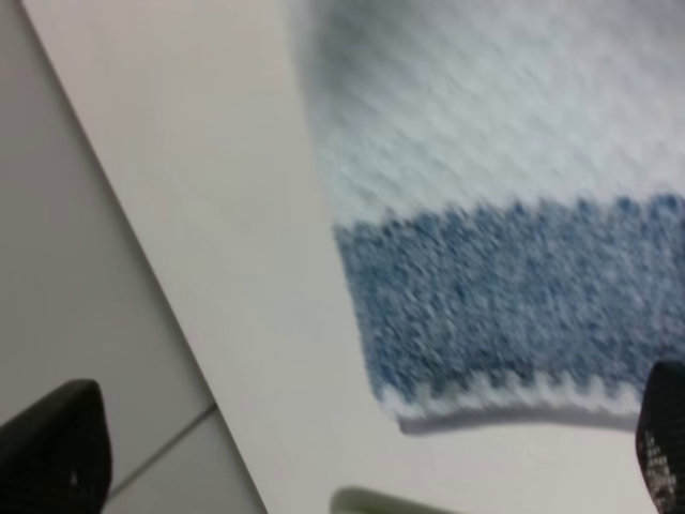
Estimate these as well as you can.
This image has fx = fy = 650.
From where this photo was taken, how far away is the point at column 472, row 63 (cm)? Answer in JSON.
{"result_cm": 16.0}
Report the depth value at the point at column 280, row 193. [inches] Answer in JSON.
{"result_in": 9.3}
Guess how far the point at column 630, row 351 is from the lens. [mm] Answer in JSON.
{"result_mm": 157}
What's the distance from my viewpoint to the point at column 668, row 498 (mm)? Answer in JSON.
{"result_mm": 88}
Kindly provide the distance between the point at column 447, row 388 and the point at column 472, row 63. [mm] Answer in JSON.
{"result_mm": 86}
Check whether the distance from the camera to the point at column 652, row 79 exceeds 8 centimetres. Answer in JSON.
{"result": true}
